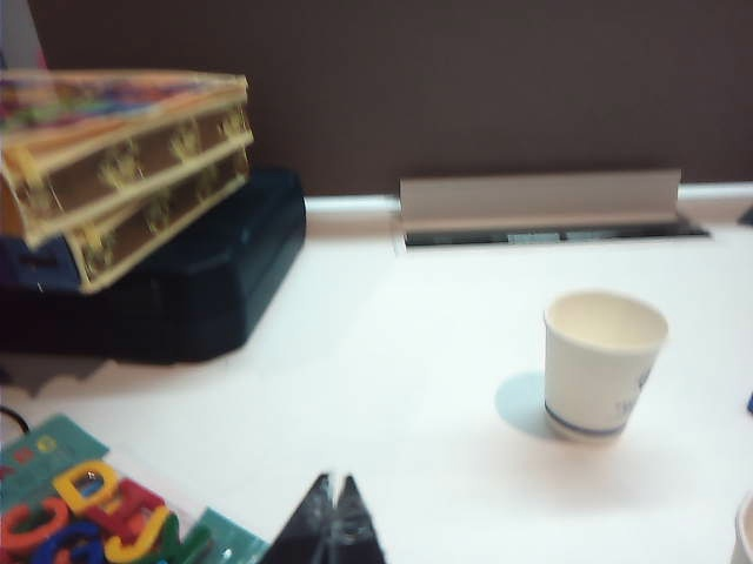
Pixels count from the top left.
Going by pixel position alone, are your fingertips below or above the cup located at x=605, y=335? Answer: below
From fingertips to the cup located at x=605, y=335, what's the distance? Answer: 0.313 m
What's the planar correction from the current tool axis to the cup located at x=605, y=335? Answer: right 0.156 m; down 0.129 m
